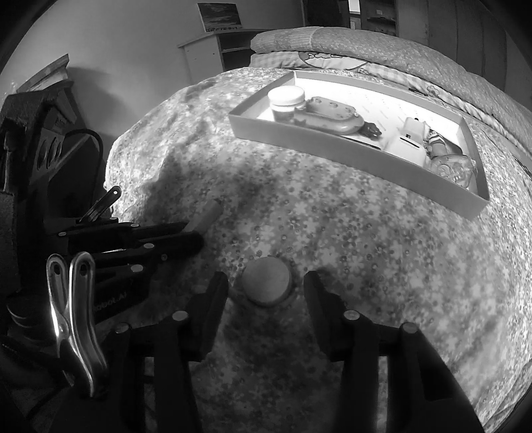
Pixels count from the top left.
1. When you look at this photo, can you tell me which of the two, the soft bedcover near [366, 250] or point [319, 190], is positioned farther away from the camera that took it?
That's point [319, 190].
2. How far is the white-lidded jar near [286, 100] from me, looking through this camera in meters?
The depth is 0.184 metres.
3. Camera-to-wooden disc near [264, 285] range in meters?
It's about 0.119 metres away.
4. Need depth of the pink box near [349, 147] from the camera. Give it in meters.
Approximately 0.154 metres.
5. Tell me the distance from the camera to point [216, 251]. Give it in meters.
It's roughly 0.152 metres from the lens.
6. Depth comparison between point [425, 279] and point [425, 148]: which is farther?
Point [425, 148] is further away.
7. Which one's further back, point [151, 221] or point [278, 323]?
Point [151, 221] is the farther one.
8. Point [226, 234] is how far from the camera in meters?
Somewhere near 0.157 metres.
